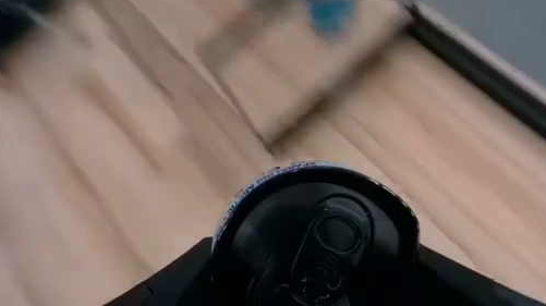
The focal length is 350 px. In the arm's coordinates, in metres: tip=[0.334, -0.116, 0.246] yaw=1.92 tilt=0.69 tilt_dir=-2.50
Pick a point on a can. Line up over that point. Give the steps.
Can: at (315, 269)
Where the gripper would land: (310, 250)
Error right in the image ≈ 0.004 m
Error up in the image ≈ -0.007 m
Image right, in the arm's axes = (cos(yaw), sin(yaw)) = (cos(1.92), sin(1.92)) = (-0.342, 0.940)
Image up, in the arm's axes = (-sin(yaw), cos(yaw)) = (-0.940, -0.342)
Move = error right × image right + error up × image up = 0.004 × (-0.342, 0.940) + (-0.007) × (-0.940, -0.342) = (0.005, 0.006) m
Goal = tip + move = (0.334, -0.116) + (0.005, 0.006) = (0.339, -0.110) m
Distance to move = √(0.005² + 0.006²) = 0.008 m
Lined up to begin with (within 0.02 m)? 0.008 < 0.02, so yes
